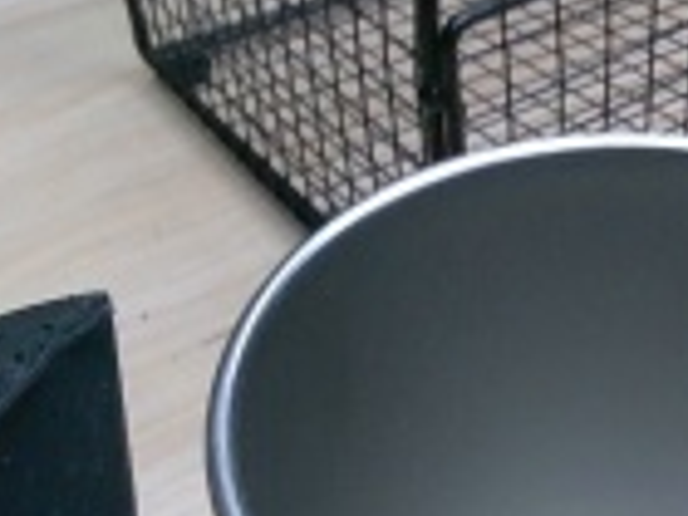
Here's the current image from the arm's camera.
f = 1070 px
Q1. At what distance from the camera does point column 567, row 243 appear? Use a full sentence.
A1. From the viewpoint of this photo, point column 567, row 243 is 14.2 cm away.

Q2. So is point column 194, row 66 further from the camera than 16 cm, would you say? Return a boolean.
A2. true

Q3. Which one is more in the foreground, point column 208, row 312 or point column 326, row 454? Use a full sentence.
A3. Out of point column 208, row 312 and point column 326, row 454, closest to the camera is point column 326, row 454.

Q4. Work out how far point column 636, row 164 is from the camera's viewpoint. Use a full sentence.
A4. Measured from the camera, point column 636, row 164 is 13.5 cm away.

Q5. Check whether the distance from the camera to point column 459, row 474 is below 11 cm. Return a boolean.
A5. false

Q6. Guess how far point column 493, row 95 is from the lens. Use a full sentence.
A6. Seen from the camera, point column 493, row 95 lies at a depth of 36.7 cm.

